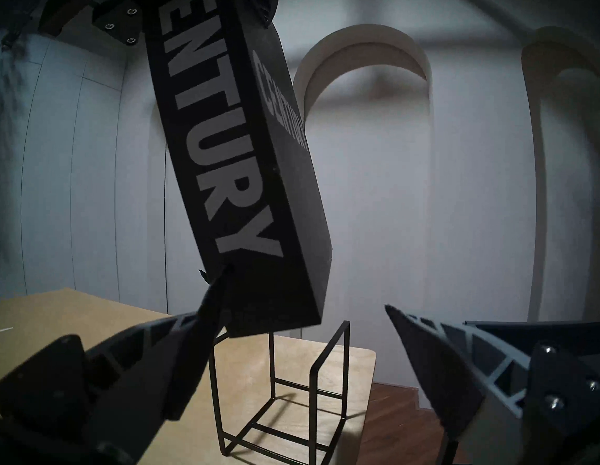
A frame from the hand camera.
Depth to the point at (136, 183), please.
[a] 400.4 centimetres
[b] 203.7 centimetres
b
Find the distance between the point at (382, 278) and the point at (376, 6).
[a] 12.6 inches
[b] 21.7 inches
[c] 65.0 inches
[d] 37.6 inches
c
